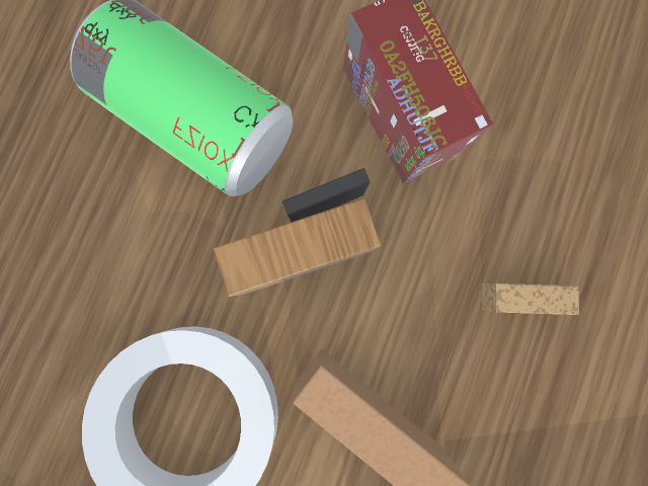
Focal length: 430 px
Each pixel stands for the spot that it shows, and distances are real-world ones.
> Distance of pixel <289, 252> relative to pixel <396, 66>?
12 centimeters
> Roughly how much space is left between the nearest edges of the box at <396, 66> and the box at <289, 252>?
4 centimeters
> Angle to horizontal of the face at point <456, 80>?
0°
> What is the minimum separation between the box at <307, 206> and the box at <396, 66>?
3 centimeters
